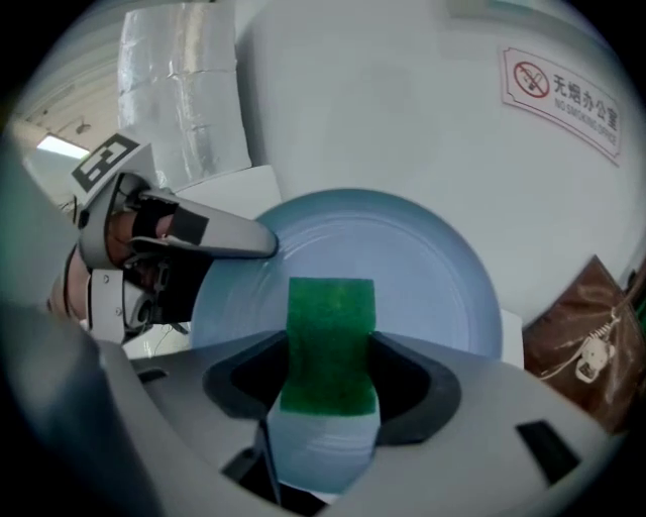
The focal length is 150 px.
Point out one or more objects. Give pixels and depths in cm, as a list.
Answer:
- green scrubber (329, 339): 8.7 cm

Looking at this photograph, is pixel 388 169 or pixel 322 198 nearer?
pixel 322 198

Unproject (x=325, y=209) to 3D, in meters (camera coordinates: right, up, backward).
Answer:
(-0.002, 0.044, -0.136)

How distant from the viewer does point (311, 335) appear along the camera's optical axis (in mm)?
89

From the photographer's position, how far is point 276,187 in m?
0.469

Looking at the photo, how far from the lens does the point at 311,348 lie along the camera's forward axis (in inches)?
3.42

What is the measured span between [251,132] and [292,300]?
67.0 cm

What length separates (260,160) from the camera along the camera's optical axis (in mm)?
489

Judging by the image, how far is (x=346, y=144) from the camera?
0.973 ft

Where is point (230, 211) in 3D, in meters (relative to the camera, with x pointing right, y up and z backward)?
(-0.284, 0.135, -0.390)

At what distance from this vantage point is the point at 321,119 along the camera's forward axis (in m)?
0.293

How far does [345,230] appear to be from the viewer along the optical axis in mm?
137

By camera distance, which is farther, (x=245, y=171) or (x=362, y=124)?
(x=245, y=171)

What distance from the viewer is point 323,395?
0.079 m

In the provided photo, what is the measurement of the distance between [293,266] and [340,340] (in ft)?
0.239

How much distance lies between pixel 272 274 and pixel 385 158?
30.5 cm

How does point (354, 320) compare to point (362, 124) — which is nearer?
point (354, 320)

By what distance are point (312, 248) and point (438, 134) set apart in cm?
29.4
